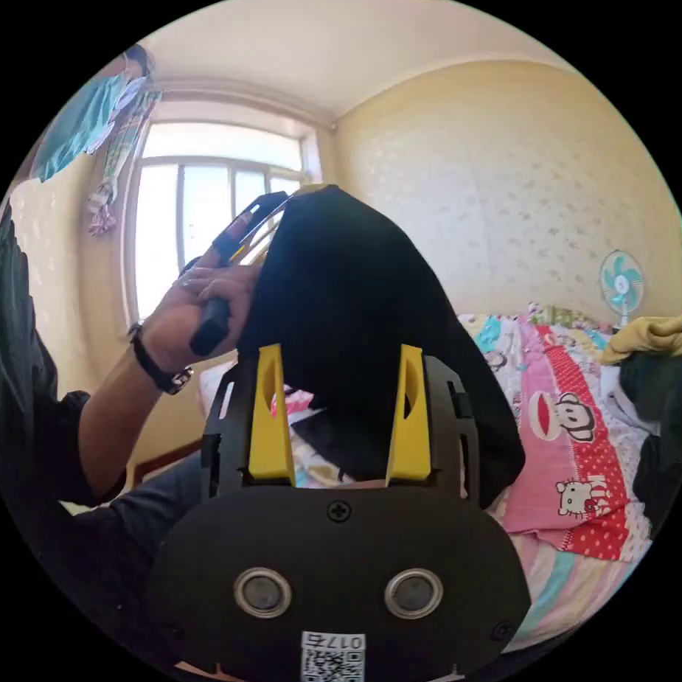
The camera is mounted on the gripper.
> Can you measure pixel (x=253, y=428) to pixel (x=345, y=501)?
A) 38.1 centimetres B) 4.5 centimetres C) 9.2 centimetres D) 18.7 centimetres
B
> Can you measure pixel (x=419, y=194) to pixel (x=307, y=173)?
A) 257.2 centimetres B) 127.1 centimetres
B
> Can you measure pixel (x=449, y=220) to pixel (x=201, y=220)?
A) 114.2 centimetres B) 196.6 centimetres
B
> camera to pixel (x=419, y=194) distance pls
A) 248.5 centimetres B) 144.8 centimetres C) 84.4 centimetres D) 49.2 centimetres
B
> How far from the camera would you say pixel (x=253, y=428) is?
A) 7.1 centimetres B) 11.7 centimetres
A
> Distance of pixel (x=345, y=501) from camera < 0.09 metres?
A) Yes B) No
A
